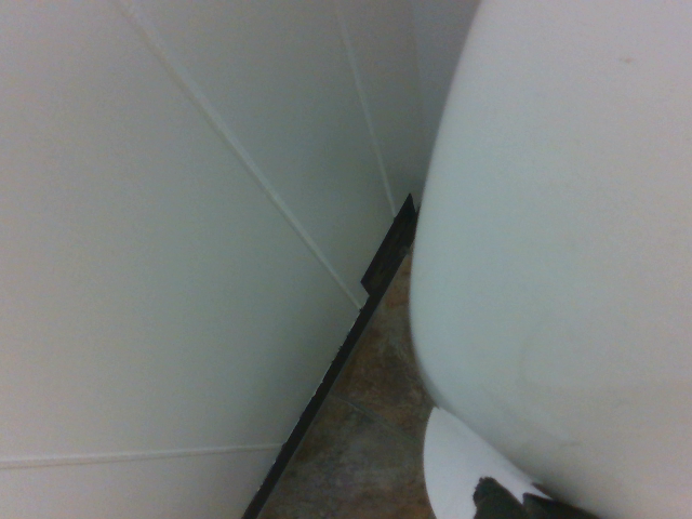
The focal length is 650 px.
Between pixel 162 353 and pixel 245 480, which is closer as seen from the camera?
pixel 162 353

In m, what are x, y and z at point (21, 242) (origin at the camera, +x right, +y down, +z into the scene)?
(-0.120, -0.004, 0.243)

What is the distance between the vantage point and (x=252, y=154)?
14.55 inches

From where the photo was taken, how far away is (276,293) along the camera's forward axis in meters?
0.508

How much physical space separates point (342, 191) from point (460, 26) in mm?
154

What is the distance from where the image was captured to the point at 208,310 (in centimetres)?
41.3

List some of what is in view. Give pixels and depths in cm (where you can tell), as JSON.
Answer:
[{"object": "tank lid", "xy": [562, 216]}, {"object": "black baseboard", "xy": [357, 324], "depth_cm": 82.0}]

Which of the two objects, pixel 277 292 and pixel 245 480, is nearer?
pixel 277 292

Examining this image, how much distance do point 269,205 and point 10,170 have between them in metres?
0.209

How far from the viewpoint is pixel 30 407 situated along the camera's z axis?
0.295 m

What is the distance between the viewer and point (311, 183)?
46.8cm

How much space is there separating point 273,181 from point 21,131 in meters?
0.198

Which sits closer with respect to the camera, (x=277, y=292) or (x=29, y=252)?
(x=29, y=252)

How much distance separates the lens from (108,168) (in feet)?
0.879

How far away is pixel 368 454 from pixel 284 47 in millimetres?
672

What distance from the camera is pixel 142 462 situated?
433 mm

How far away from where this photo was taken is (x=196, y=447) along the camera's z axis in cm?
51.3

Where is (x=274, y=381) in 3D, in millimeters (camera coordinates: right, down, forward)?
(-70, 121, 622)
